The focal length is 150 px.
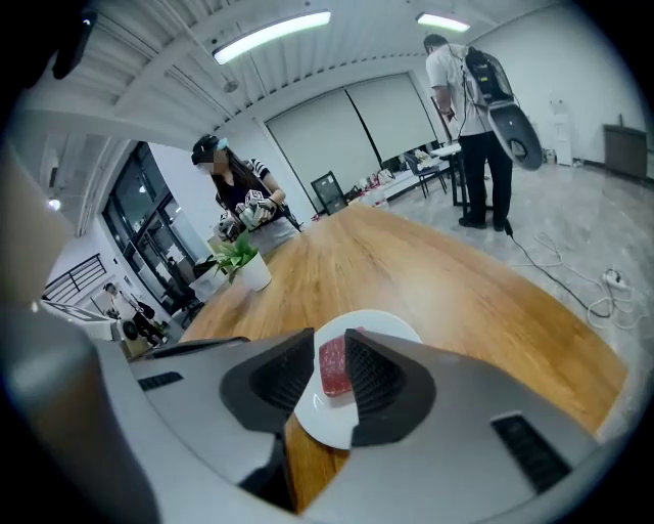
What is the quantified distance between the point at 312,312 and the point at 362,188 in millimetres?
3230

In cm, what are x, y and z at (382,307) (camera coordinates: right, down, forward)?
(7.4, 6.9, 20.3)

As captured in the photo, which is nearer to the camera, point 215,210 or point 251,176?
point 251,176

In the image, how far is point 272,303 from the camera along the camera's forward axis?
0.370m

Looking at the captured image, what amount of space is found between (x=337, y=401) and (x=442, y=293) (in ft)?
0.580

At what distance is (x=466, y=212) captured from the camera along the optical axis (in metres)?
1.328

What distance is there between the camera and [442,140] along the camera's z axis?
267.3 centimetres

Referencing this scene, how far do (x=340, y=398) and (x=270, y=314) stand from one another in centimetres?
25.0

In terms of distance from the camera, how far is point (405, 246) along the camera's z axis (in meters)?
0.289

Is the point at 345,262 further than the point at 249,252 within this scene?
No

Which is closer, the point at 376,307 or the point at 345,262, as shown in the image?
the point at 376,307

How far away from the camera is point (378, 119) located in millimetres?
2510

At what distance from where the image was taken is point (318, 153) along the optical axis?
2.729 meters

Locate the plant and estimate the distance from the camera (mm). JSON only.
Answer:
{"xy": [246, 261], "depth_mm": 425}

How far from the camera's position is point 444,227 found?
1.508 metres

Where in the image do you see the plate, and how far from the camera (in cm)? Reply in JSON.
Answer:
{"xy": [398, 326], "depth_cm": 16.3}

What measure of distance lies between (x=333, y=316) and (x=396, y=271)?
0.128 m

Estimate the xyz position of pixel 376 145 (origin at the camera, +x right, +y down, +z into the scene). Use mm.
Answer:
(983, -2344, 2760)

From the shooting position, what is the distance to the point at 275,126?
239.6cm

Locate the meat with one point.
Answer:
(334, 367)
